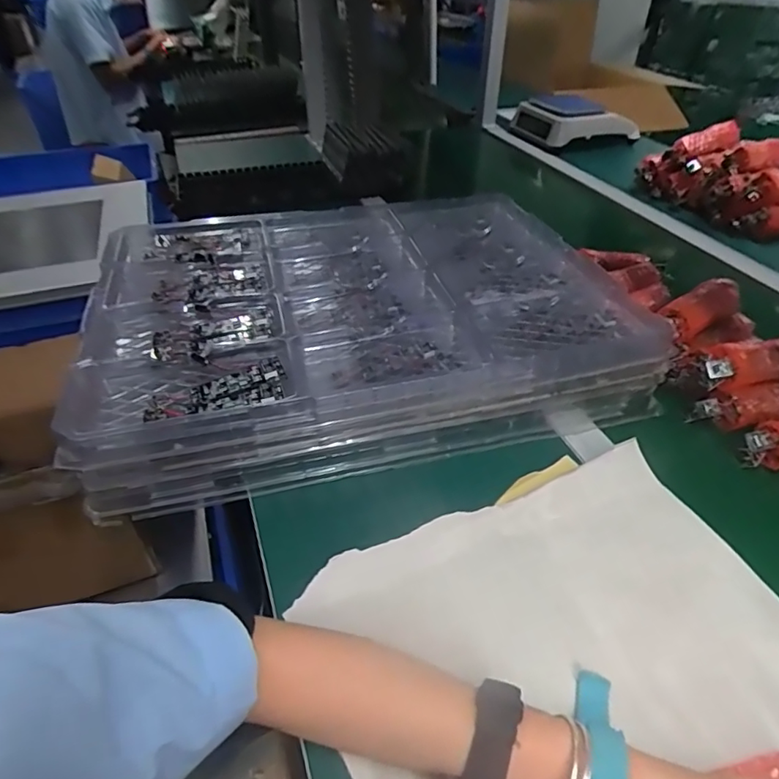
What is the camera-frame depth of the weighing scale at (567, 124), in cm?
126.9
